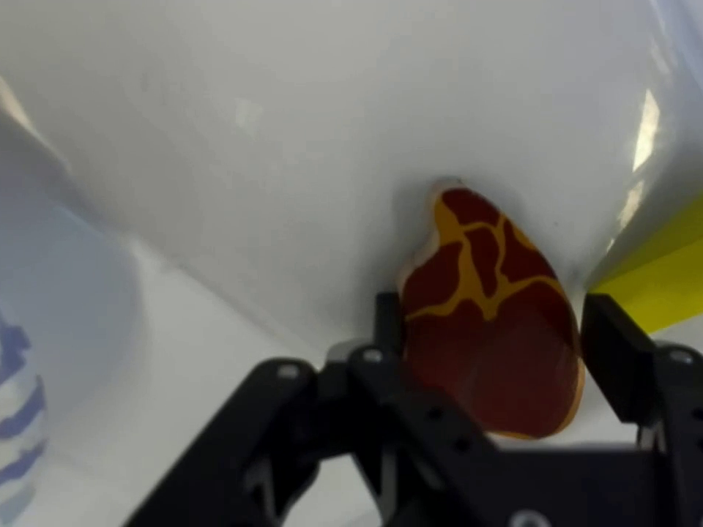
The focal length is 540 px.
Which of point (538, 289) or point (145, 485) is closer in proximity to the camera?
point (538, 289)

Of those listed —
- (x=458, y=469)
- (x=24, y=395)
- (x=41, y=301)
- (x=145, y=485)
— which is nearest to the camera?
(x=458, y=469)

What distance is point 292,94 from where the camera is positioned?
13.8cm

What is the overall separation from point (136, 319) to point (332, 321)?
2.26 inches

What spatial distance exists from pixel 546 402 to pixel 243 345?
0.09m

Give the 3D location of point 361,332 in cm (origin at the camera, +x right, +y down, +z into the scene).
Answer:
(0.3, 2.2, 17.2)

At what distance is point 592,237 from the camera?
163 mm

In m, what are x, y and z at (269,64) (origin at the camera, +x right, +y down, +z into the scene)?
(-0.020, -0.049, 0.134)

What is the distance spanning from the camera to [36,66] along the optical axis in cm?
13.1

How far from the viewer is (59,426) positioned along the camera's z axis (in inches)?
7.01

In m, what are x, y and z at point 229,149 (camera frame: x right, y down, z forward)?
(-0.031, -0.030, 0.143)

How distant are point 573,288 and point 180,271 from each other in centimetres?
12.2

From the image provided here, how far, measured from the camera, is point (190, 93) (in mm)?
136

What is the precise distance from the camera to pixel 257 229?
153 mm

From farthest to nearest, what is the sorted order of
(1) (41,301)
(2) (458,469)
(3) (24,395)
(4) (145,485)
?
(4) (145,485) > (1) (41,301) > (3) (24,395) > (2) (458,469)

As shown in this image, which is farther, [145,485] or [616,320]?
[145,485]

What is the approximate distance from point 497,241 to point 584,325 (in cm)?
4.3

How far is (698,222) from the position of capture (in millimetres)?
153

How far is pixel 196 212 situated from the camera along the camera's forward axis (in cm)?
15.0

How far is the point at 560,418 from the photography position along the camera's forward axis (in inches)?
5.66

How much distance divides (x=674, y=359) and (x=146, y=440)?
0.16 meters

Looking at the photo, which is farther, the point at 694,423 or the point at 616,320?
the point at 616,320

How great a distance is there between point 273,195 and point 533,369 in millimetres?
85
